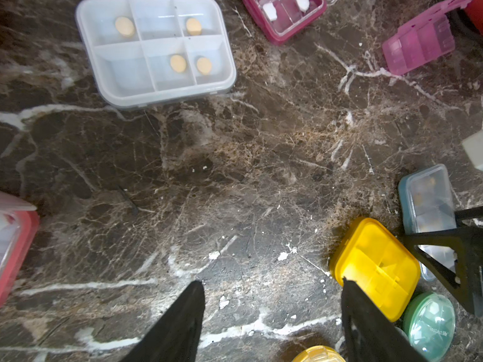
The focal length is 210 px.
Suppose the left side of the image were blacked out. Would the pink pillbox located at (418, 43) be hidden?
No.
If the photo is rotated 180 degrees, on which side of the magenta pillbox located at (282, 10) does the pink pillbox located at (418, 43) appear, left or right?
Left.
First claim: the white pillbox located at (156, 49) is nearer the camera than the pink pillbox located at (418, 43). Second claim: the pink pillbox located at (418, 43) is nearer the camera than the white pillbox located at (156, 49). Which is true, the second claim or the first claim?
The first claim.
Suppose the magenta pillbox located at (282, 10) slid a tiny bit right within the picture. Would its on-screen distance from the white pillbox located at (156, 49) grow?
Yes.
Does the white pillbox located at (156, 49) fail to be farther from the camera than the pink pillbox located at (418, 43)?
Yes.
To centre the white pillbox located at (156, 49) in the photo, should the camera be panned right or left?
Left.
